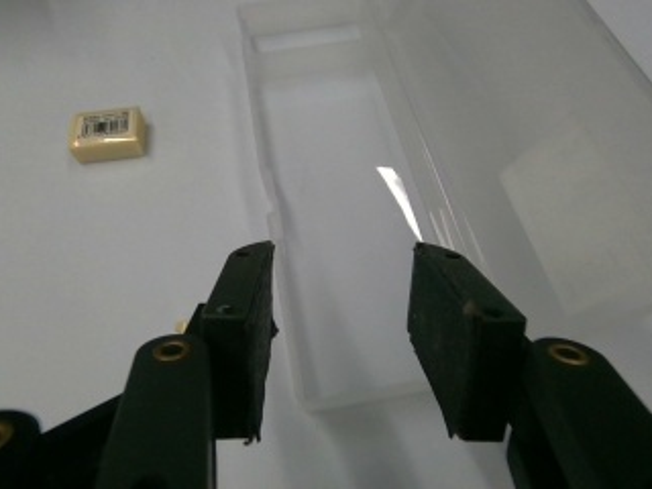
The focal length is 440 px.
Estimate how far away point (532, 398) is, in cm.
6.4
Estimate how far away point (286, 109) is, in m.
0.226
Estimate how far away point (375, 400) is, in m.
0.156
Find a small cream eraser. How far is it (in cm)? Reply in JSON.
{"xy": [109, 131], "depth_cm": 20.8}
